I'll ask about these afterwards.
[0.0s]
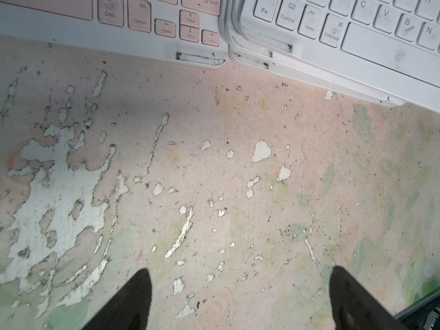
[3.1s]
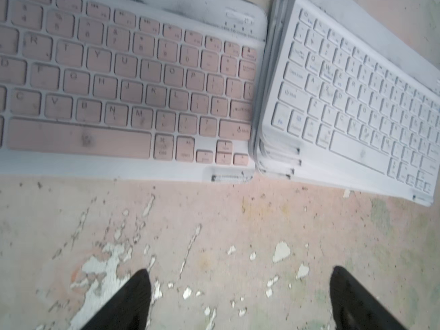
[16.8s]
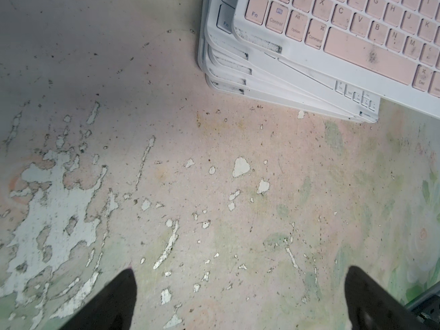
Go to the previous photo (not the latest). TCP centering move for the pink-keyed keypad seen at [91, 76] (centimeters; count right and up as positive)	(-10.3, 5.2)
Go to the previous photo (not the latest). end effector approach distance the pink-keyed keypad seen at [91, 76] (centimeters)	9.4
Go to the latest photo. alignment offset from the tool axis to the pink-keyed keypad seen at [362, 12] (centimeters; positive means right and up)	(9.4, 8.9)
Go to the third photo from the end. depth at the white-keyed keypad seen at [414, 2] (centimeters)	17.2
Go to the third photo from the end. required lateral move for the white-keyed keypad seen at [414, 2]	right
